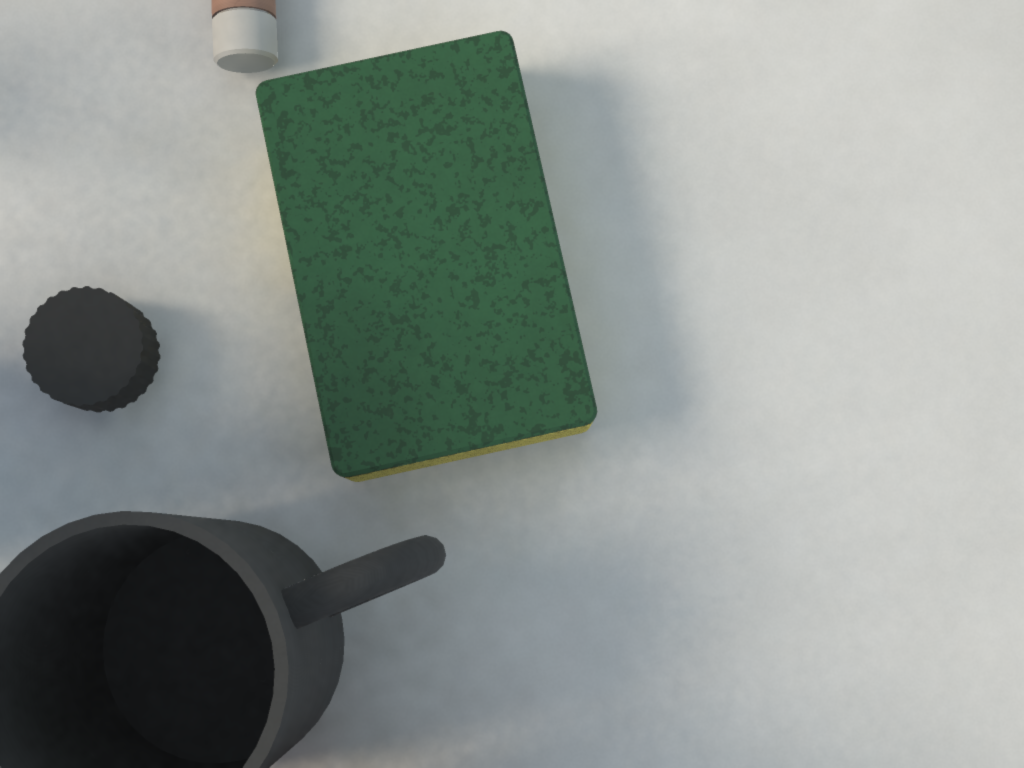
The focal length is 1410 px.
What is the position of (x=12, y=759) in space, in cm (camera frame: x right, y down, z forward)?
(-11.0, 8.3, 31.2)

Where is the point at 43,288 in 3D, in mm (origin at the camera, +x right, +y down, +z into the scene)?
(-138, -28, 417)

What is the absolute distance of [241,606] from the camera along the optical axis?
1.317ft

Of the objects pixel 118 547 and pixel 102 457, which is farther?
pixel 102 457

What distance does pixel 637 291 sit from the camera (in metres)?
0.416

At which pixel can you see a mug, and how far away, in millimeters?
(176, 640), 401 millimeters

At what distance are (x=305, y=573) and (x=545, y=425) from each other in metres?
0.075

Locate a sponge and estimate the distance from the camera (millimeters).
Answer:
(425,257), 384 millimeters

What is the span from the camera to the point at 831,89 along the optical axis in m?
0.423

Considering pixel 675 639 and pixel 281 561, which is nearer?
pixel 281 561

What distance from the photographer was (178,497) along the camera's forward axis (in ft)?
1.343

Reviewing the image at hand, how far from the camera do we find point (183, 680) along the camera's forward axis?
39.9 centimetres

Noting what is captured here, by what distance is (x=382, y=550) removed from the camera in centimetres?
32.9

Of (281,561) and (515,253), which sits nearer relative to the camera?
(281,561)

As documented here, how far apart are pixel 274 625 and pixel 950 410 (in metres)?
0.212

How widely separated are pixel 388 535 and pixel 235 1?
0.526 feet

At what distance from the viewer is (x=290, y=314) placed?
415mm

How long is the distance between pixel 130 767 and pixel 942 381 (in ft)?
0.821

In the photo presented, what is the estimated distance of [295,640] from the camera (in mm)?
320
